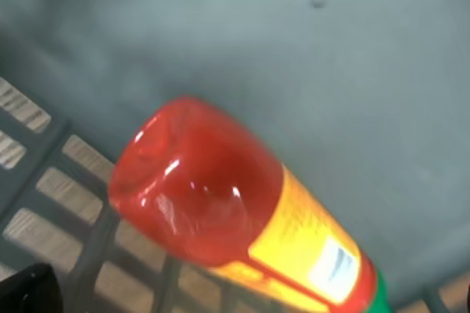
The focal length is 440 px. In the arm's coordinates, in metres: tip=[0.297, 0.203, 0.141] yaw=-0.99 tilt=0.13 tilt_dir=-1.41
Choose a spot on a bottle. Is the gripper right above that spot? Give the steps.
Bottle: at (209, 194)
Where the gripper would land: (240, 79)
Error right in the picture ≈ -0.015 m
Error up in the picture ≈ -0.025 m
Picture right, in the arm's axes = (cos(yaw), sin(yaw)) = (cos(-0.99), sin(-0.99)) = (0.549, -0.836)
Picture up, in the arm's axes = (-sin(yaw), cos(yaw)) = (0.836, 0.549)
Move = error right * picture right + error up * picture up = -0.015 * (0.549, -0.836) + (-0.025) * (0.836, 0.549) = (-0.029, -0.001) m
New position = tip + move = (0.297, 0.203) + (-0.029, -0.001) = (0.268, 0.202) m
Distance to move = sqrt((-0.029)^2 + (-0.001)^2) = 0.029 m
Lined up (within 0.02 m)? 0.029 >= 0.02, so no
